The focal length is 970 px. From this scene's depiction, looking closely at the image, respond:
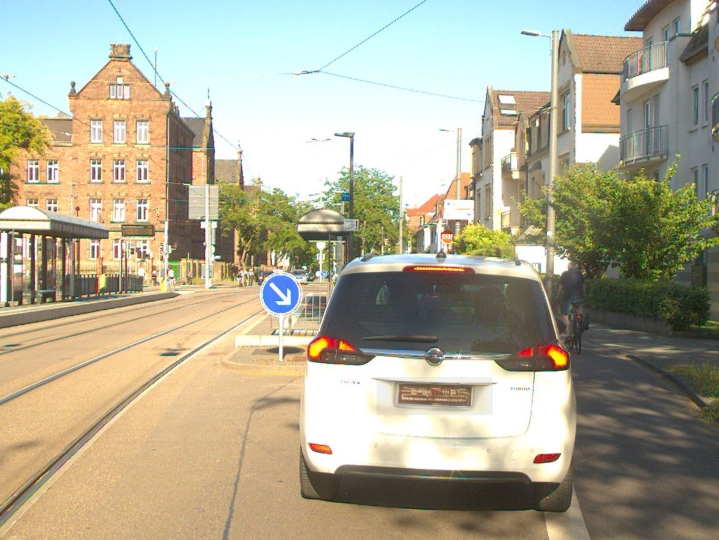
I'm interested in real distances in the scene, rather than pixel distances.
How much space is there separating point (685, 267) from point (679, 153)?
7185 millimetres

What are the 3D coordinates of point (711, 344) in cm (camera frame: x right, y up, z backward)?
(728, -146, -1973)

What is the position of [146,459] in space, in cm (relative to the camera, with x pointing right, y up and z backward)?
(-174, -147, -799)

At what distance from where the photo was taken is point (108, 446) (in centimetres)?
859

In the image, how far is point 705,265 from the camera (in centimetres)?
3169

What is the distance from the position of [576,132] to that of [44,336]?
110ft

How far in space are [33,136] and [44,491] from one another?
54872mm

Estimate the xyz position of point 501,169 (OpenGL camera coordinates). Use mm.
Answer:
(9871, 6638, -66796)

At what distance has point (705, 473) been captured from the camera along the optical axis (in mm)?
7599

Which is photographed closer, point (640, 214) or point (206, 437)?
point (206, 437)

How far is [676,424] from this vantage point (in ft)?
34.1

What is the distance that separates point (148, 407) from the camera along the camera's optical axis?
35.9 feet

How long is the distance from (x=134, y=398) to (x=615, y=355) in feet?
33.7

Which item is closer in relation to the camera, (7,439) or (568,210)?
(7,439)

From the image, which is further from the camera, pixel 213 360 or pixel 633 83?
pixel 633 83

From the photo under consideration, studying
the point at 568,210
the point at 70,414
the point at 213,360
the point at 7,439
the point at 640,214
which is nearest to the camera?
the point at 7,439

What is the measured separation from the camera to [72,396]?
39.4ft

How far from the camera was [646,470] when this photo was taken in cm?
776

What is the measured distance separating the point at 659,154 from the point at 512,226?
91.6 feet

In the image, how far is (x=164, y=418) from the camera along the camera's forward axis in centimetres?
1022

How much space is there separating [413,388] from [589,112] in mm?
45919

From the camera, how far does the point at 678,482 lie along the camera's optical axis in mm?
7343

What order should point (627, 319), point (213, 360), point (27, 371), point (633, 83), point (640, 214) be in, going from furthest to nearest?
1. point (633, 83)
2. point (640, 214)
3. point (627, 319)
4. point (213, 360)
5. point (27, 371)
